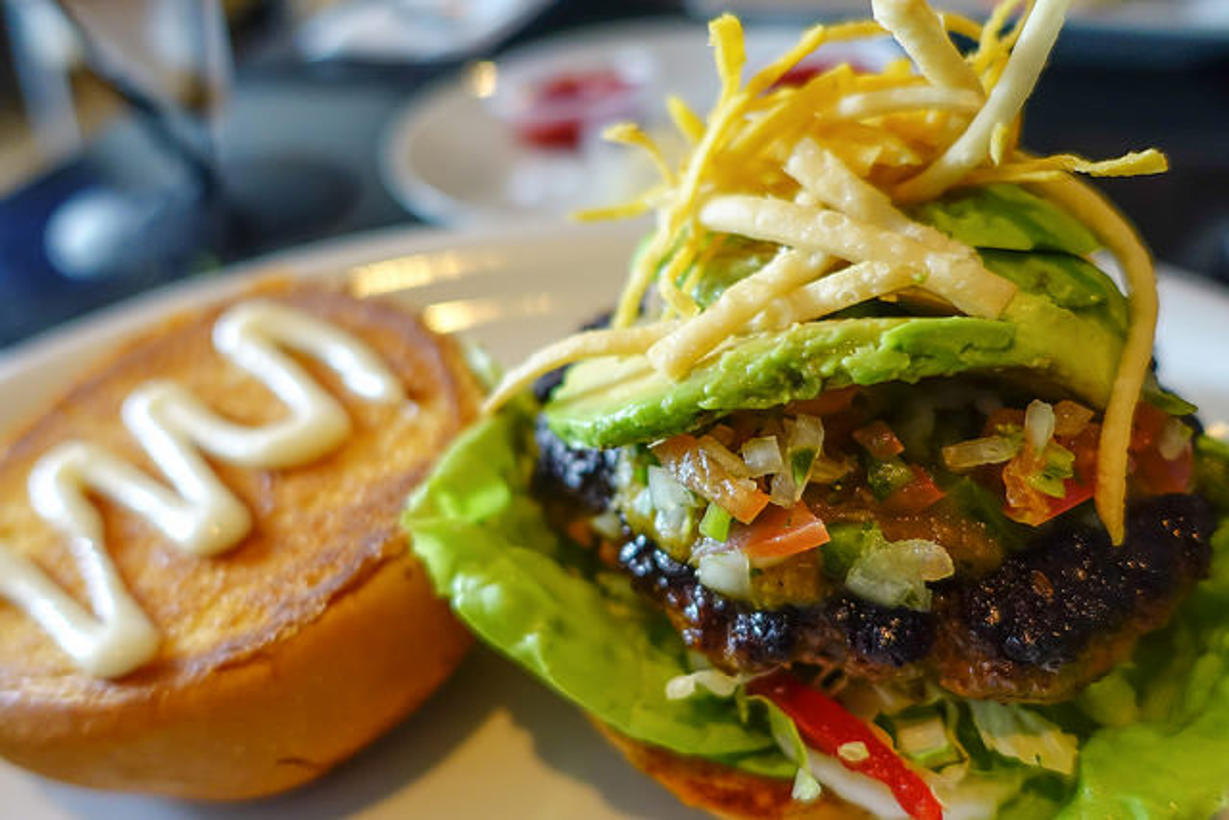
Which is closer to the camera if you compare the avocado slice near (x=828, y=361) and the green lettuce leaf near (x=563, y=602)?
the avocado slice
Measure how far the green lettuce leaf near (x=563, y=602) and the diced onion near (x=899, y=573) are from each other.
6 centimeters
Which is farther away in this picture, the diced onion near (x=899, y=573) or the spot at pixel (x=185, y=379)?
the spot at pixel (x=185, y=379)
